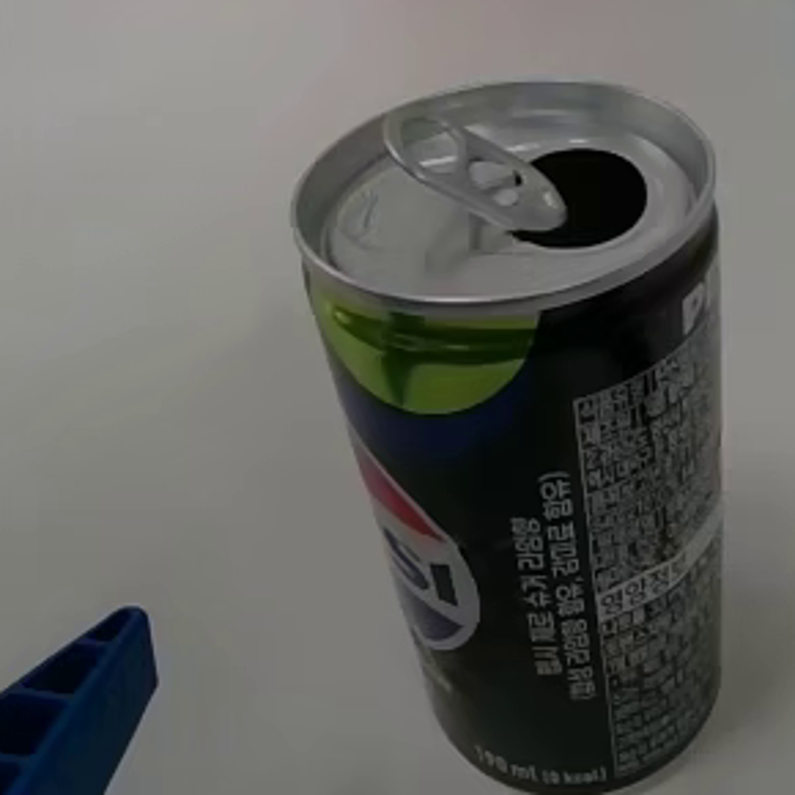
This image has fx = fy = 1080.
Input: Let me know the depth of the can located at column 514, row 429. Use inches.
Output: Roughly 4.9 inches.
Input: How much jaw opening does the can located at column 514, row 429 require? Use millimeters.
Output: Roughly 50 millimeters.
